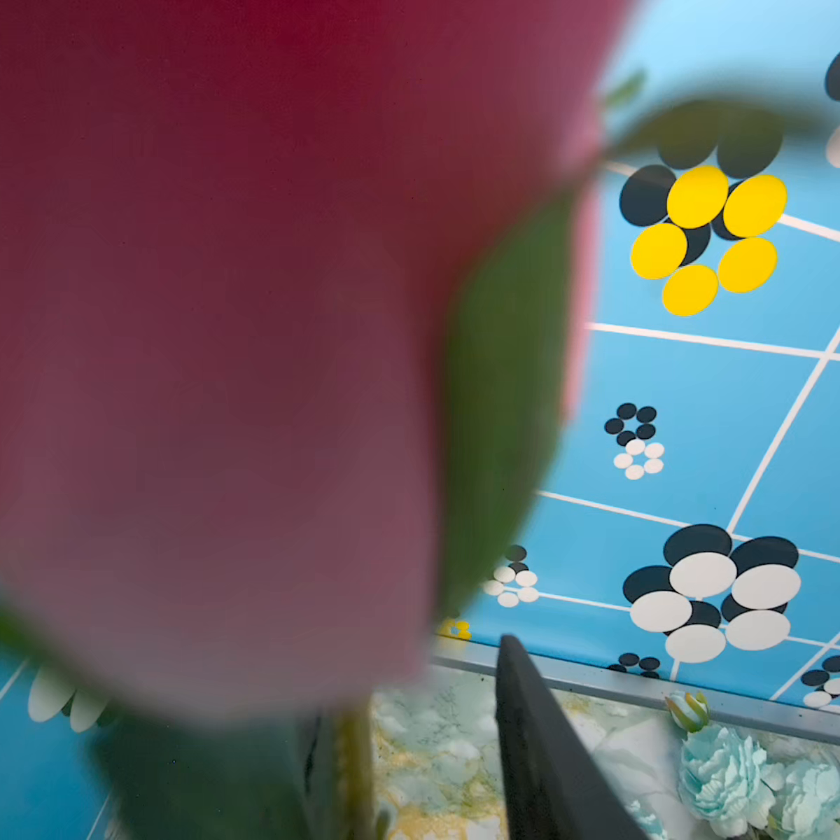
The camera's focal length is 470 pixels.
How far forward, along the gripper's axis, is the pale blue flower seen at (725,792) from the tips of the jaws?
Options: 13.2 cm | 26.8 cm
13.2 cm

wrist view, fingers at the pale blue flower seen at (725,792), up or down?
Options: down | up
down

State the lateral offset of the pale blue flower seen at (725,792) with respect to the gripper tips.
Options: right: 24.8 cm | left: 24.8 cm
right: 24.8 cm

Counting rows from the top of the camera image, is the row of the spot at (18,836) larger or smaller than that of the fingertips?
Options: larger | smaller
larger

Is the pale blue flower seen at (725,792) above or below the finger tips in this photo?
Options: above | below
below

